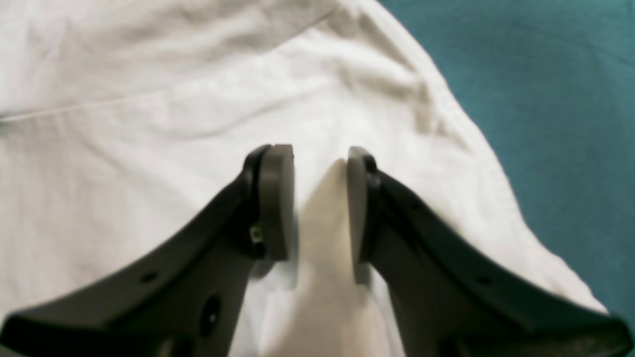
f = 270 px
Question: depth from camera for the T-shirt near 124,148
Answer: It's roughly 12.0 centimetres from the lens.

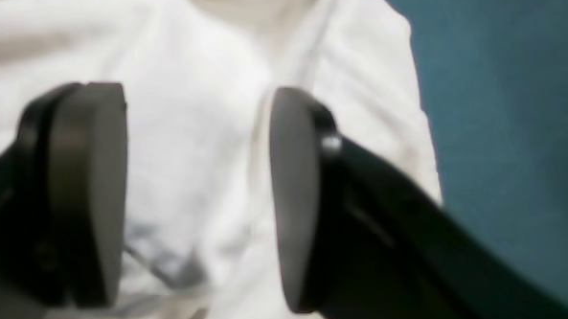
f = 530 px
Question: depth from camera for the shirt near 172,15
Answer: It's roughly 16.0 centimetres from the lens.

